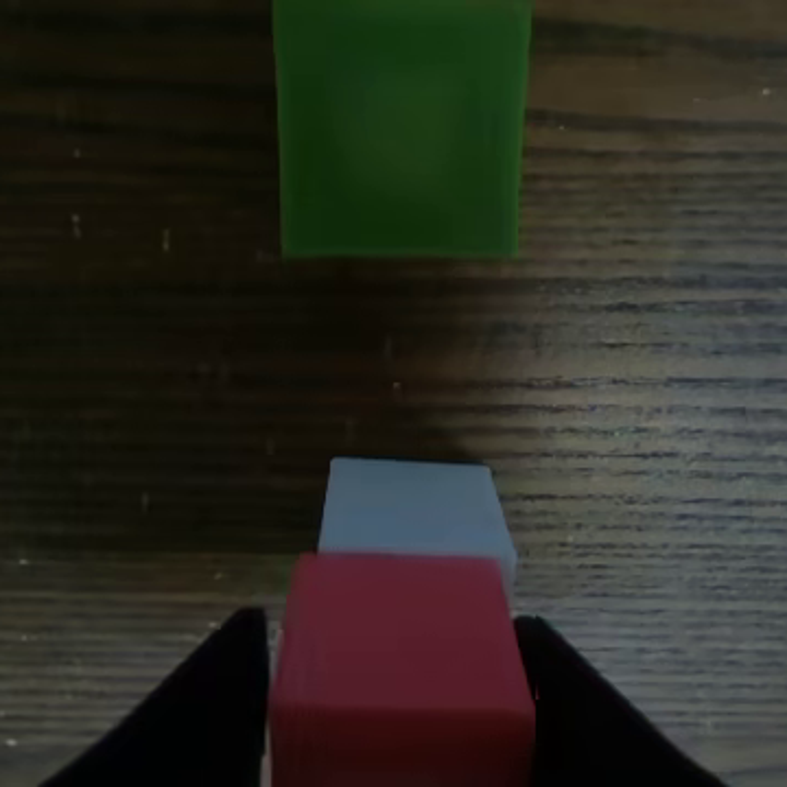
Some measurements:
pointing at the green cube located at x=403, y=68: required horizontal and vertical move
Approximately 2 mm to the right and 73 mm up.
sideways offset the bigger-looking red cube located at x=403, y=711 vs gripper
For the bigger-looking red cube located at x=403, y=711: 3 mm to the right.
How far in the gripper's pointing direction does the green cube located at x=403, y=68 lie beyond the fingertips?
Roughly 7 mm ahead of the tips.
